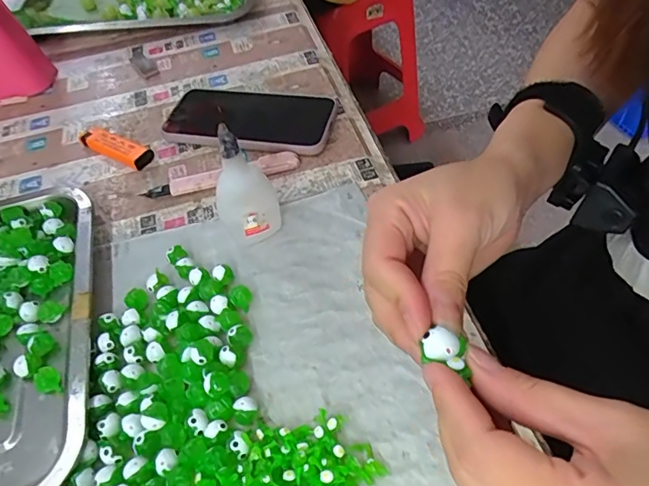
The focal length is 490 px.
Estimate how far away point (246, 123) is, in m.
0.462
